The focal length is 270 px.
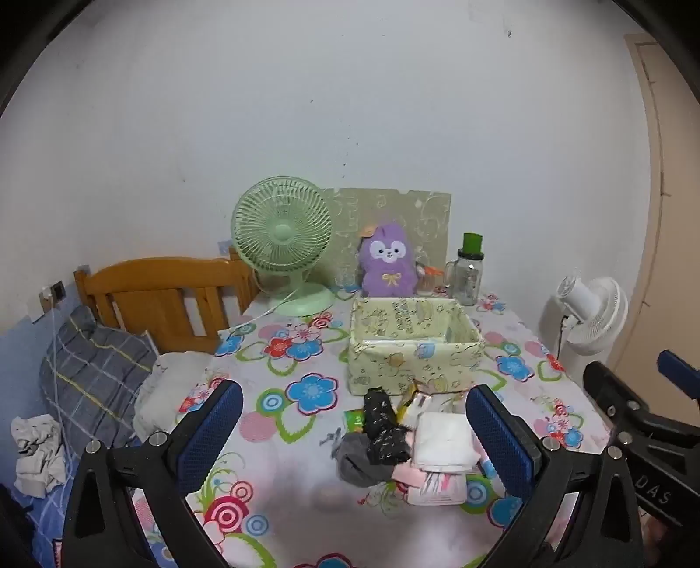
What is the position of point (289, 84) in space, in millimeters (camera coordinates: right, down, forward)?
(-173, -609, 537)

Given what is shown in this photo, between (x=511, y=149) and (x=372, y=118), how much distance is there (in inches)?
16.86

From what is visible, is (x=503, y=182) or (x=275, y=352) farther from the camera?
(x=503, y=182)

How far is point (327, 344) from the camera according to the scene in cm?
53.5

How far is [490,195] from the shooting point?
2.226 ft

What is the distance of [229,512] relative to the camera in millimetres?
218

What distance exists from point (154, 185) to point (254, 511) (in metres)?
0.93

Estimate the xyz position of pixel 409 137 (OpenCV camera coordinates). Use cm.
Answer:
(15.3, -45.6, 61.7)

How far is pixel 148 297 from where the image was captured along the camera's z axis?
0.78 metres

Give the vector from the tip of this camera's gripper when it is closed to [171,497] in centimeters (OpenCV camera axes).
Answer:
(-4.4, 1.3, -8.9)

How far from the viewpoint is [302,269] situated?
23.34 inches

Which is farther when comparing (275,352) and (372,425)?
(275,352)

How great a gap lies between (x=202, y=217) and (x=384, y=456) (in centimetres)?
79.4

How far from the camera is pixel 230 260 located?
731 millimetres

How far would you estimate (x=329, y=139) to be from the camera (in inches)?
24.44

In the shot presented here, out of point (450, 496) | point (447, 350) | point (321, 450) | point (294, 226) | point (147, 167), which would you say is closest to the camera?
point (450, 496)

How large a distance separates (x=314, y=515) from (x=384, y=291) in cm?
52.4

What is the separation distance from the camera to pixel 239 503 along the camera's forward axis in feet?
0.76

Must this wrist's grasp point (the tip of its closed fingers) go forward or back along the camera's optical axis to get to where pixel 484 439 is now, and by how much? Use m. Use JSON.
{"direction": "back", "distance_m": 0.044}

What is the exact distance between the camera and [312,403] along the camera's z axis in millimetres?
393

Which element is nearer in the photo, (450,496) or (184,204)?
(450,496)

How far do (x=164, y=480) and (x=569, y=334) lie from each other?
1.03 m

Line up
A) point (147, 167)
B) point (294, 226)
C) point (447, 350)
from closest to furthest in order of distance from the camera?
point (447, 350) → point (294, 226) → point (147, 167)

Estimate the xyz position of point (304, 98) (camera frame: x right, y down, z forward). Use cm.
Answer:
(-13.1, -56.0, 56.2)

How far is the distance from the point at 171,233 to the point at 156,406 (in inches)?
21.90

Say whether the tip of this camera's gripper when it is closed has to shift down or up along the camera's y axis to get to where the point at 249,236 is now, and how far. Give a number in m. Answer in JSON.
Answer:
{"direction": "up", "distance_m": 0.178}

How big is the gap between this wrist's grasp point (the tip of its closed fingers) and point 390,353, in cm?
23.2
